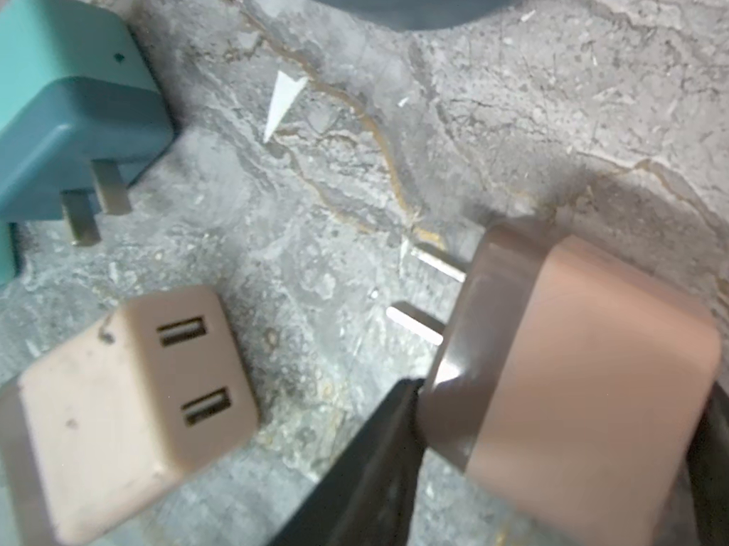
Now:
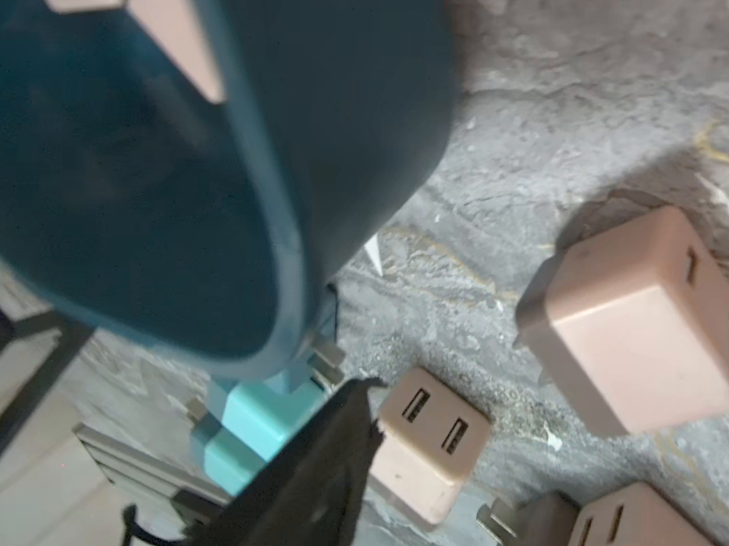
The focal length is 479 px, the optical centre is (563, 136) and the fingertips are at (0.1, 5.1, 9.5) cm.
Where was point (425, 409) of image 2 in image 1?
[190, 345]
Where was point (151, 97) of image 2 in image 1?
out of view
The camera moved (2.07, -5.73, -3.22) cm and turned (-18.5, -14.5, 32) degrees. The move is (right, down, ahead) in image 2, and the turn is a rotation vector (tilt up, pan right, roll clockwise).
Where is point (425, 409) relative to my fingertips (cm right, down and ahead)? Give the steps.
Same point in image 1: (190, 345)
Lens distortion: small, but non-square pixels can throw off triangulation
Depth ≈ 18.0 cm
Right of the camera ≈ -5.2 cm
Down from the camera ≈ 9.6 cm
From the fingertips = (right, down, depth) - fingertips = (-5.2, 9.6, 18.0) - (0.1, 5.1, 9.5) = (-5.3, 4.5, 8.5) cm
Between the fingers? no
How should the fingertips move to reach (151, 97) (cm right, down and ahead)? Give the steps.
Same point in image 1: out of view, so can't triangulate
Depth ≈ 17.9 cm
Right of the camera ≈ -15.5 cm
Down from the camera ≈ -1.3 cm
From the fingertips = (right, down, depth) - fingertips = (-15.5, -1.3, 17.9) - (0.1, 5.1, 9.5) = (-15.6, -6.4, 8.4) cm
Between the fingers? no
